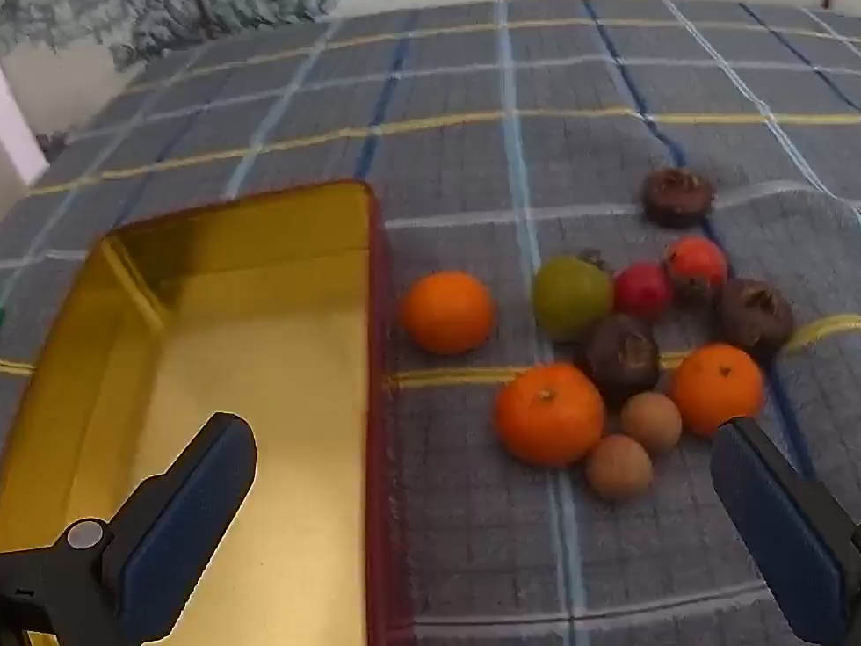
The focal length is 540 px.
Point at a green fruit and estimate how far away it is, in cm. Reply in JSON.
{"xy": [574, 289], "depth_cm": 25.5}
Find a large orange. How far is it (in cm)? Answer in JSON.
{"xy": [549, 417], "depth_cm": 20.7}
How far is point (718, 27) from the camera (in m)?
0.594
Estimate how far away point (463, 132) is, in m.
0.435
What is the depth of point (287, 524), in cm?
20.5
